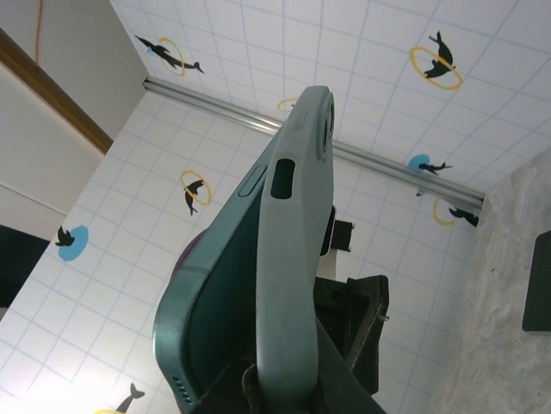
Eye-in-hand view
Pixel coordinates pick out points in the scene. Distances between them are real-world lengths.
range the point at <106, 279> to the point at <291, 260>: 86.8cm.
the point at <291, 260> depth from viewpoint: 7.1cm.
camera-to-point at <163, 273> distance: 81.3cm.
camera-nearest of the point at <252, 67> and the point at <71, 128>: The point at <252, 67>.
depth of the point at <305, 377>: 6.0cm.
